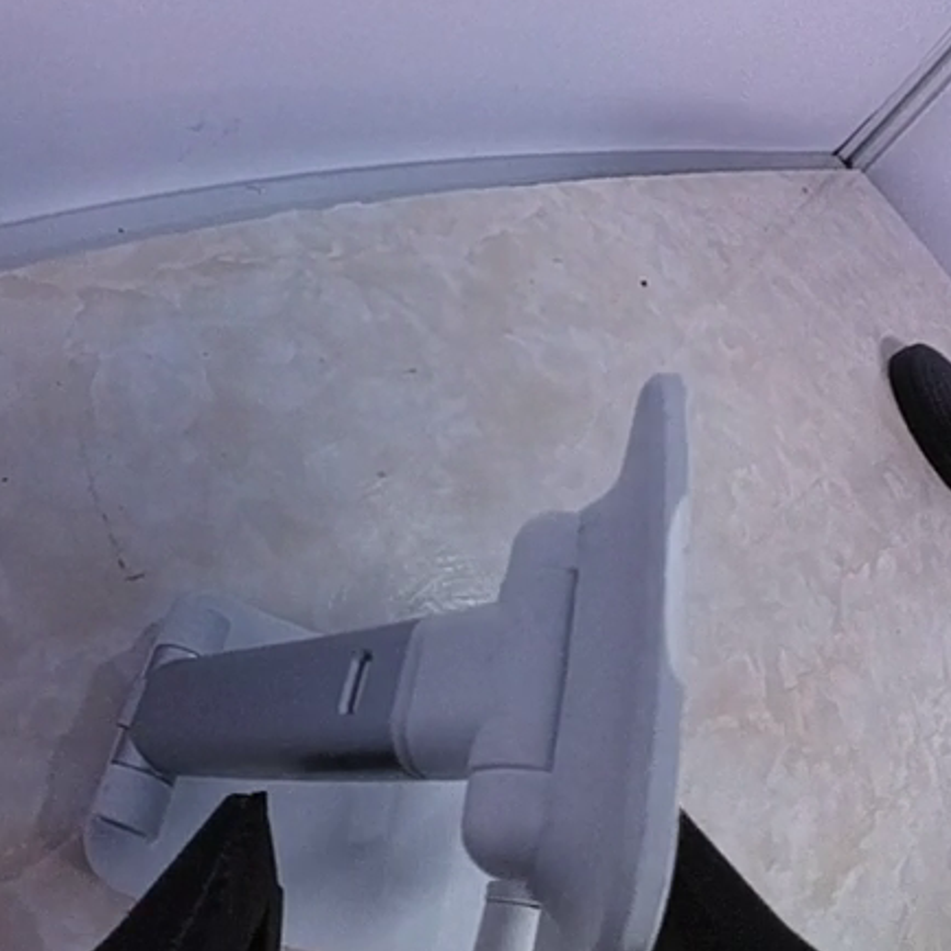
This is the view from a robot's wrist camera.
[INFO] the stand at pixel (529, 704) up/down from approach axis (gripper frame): Up by 3.1 centimeters.
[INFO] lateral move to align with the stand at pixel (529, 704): Right by 0.8 centimeters.
